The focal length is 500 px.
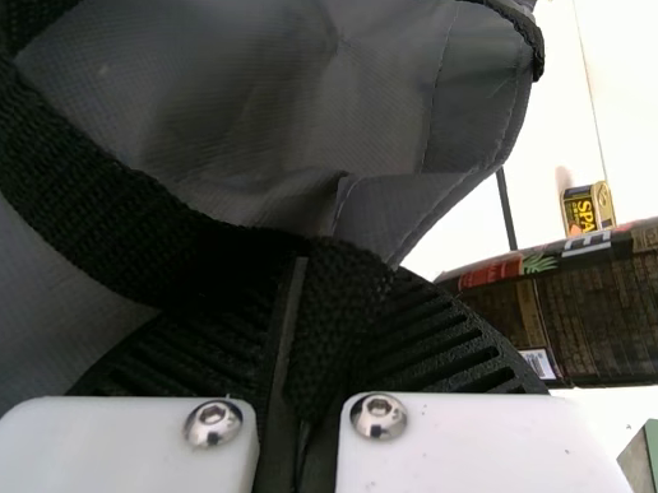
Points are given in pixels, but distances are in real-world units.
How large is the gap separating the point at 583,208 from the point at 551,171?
0.213ft

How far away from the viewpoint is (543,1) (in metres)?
0.693

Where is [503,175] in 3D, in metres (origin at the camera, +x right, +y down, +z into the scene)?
(0.209, -0.086, 0.580)

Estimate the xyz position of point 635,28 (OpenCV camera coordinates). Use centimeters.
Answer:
(46.2, -32.8, 69.9)

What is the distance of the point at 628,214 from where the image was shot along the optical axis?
752 mm

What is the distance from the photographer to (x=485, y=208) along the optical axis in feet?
1.815

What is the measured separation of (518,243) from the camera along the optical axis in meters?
0.585

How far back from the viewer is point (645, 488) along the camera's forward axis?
2.295 meters

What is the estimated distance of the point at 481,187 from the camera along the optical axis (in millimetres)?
551

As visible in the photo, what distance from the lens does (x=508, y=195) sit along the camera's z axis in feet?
1.917

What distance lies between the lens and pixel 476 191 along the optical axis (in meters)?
0.545

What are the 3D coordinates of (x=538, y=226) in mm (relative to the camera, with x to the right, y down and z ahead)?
(269, -26, 620)

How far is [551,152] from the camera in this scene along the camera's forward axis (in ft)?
2.162
